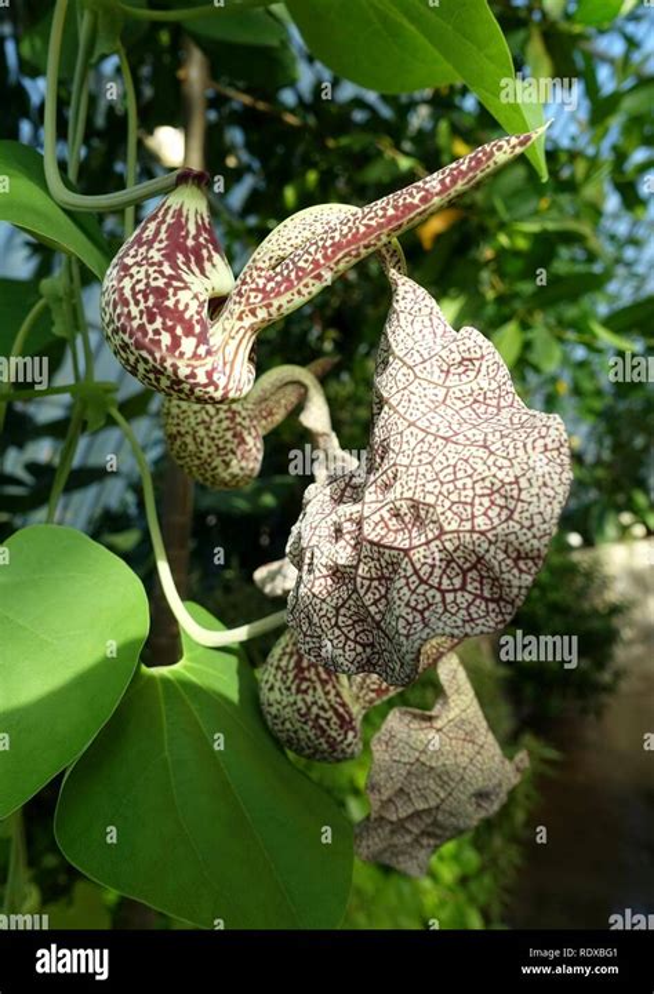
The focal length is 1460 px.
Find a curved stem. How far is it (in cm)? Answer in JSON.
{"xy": [167, 574], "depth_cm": 38.5}
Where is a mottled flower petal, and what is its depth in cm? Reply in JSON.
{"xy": [428, 502], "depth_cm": 30.0}
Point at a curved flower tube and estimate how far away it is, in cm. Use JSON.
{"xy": [280, 277], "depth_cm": 31.6}
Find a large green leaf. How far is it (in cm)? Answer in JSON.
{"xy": [204, 805], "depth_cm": 37.4}
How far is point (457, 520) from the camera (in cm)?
29.8
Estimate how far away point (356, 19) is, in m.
0.38
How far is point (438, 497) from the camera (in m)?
0.30
